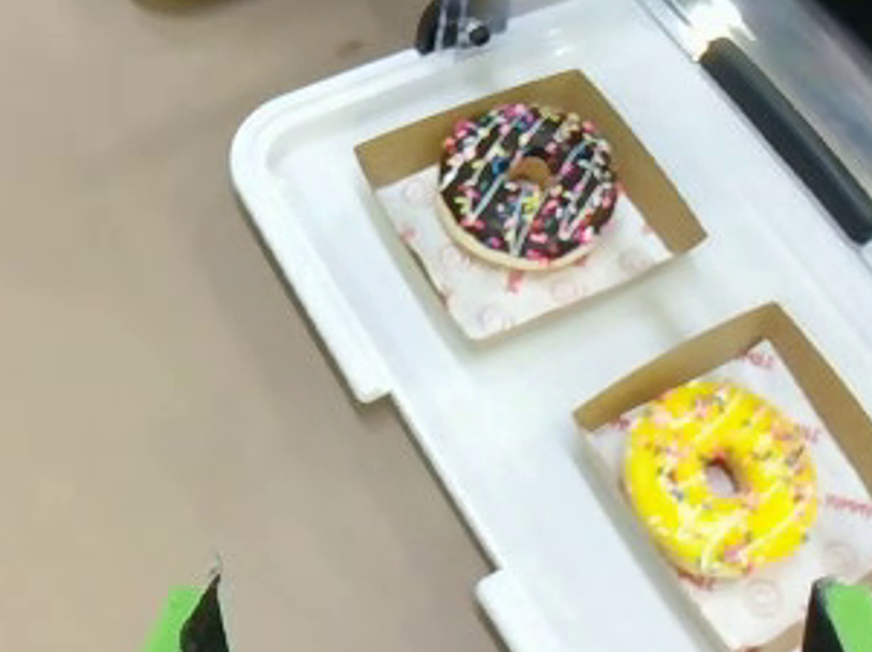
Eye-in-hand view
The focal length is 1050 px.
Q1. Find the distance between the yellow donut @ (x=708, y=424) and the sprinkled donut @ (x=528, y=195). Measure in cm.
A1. 15 cm

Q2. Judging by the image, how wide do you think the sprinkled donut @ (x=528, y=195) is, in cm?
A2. I'd estimate 9 cm.

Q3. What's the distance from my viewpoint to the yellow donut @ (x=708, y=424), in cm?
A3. The depth is 47 cm.

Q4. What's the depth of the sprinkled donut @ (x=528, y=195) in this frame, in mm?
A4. Its depth is about 524 mm.

